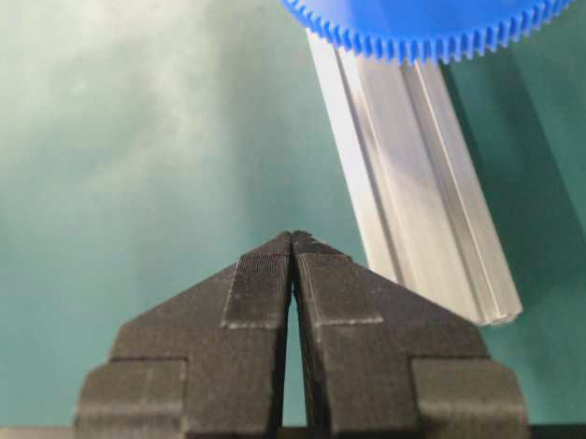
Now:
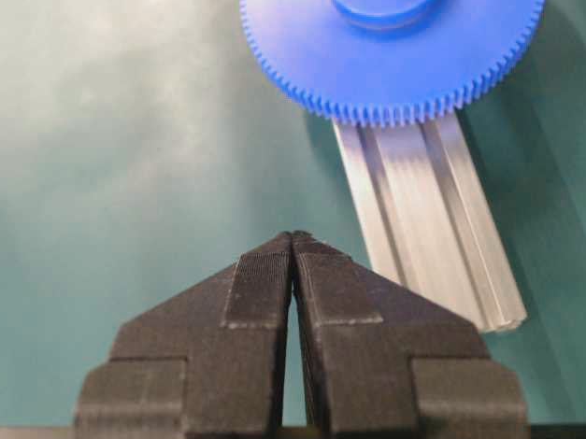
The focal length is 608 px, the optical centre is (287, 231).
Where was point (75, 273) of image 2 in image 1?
[69, 266]
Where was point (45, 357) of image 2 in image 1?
[39, 350]
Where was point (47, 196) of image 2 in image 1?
[40, 188]
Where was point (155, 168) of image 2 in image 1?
[149, 160]
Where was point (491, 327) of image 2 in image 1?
[486, 320]
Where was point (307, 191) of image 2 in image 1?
[302, 184]
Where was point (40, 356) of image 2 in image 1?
[35, 349]
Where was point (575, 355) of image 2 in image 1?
[570, 348]
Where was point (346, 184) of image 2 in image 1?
[342, 176]
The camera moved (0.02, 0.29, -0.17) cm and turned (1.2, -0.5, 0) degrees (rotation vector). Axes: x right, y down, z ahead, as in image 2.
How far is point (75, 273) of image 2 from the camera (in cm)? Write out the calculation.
Match in image 1: (69, 266)
Lens distortion: small
Without the rotation = (69, 266) rotated by (-1.2, 0.5, 0) degrees = (75, 279)
Parallax in y = 279 - 273 = 6 px, too small to triangulate
Estimated depth: about 34.4 cm
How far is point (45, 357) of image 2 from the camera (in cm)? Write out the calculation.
Match in image 1: (39, 350)
Lens distortion: small
Without the rotation = (39, 350) rotated by (-1.2, 0.5, 0) degrees = (44, 363)
Parallax in y = 363 - 357 = 6 px, too small to triangulate
Estimated depth: about 33.1 cm
